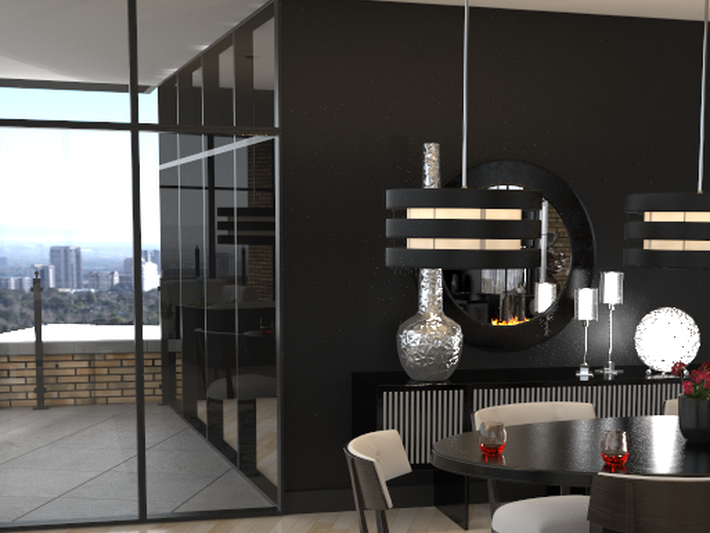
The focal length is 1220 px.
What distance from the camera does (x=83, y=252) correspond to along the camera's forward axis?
629 cm

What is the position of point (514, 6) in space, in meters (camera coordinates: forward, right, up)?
(6.70, 0.86, 1.39)

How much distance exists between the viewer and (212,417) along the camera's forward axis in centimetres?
647

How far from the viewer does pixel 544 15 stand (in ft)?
22.3

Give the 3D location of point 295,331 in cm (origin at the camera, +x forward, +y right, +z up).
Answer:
(656, -32, -35)

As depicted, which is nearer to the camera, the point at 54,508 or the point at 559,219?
the point at 54,508

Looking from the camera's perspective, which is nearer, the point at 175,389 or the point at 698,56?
the point at 175,389

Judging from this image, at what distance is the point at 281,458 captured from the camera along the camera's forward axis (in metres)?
6.50

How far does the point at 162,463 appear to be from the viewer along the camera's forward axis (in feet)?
21.0

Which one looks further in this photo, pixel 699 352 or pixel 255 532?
pixel 699 352

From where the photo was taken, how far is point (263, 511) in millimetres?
6496

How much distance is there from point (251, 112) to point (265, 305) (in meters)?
1.00

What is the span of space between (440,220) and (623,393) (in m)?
2.74

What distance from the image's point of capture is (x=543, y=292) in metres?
6.84

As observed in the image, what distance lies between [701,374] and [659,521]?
882 millimetres

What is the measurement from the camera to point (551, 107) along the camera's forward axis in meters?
6.83

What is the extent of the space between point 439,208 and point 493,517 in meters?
1.57

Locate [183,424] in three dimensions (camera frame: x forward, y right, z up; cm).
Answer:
(643, -90, -83)

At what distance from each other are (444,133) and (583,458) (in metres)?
2.95

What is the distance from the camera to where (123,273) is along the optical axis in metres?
6.34

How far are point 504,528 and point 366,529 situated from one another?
945mm
